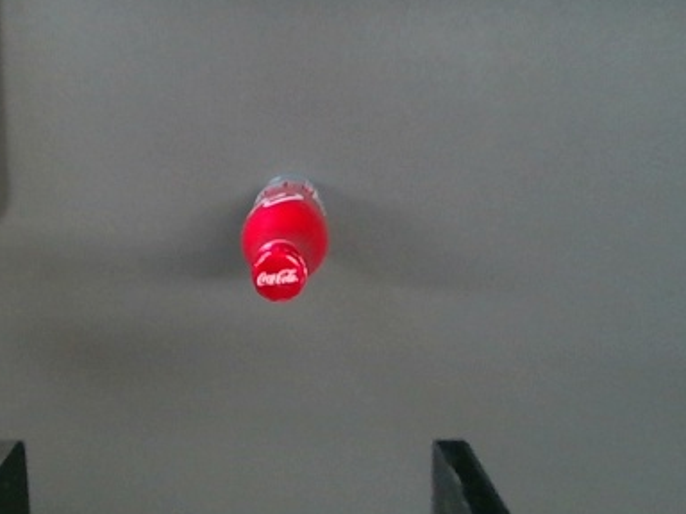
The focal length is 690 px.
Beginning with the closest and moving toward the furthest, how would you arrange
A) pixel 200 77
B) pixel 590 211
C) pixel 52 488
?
pixel 200 77
pixel 590 211
pixel 52 488

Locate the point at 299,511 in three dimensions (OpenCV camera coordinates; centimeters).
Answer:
(-3.7, 20.8, 57.4)

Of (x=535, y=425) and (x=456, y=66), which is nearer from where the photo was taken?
(x=456, y=66)

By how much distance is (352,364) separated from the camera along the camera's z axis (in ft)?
1.790

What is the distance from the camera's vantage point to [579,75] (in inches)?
19.70

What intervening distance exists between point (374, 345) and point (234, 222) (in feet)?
0.471

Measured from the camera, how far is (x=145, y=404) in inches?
21.47

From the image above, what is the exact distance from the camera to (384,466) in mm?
568

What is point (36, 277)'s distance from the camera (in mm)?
515

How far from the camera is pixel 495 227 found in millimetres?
524

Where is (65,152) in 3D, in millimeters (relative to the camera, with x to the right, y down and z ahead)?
(-208, -78, 493)

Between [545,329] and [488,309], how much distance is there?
4.6cm

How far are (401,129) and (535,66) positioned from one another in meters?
0.103

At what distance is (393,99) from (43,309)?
1.029 ft

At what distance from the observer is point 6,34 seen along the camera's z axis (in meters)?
0.470

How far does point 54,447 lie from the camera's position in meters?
0.551

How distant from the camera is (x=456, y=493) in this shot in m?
0.119

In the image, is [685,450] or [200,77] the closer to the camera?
[200,77]

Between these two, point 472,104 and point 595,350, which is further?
point 595,350

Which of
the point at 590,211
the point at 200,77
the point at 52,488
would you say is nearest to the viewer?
the point at 200,77

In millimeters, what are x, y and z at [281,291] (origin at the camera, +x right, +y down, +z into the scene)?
(-31, 17, 339)

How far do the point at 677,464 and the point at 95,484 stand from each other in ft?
1.531

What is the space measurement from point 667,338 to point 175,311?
1.228 ft
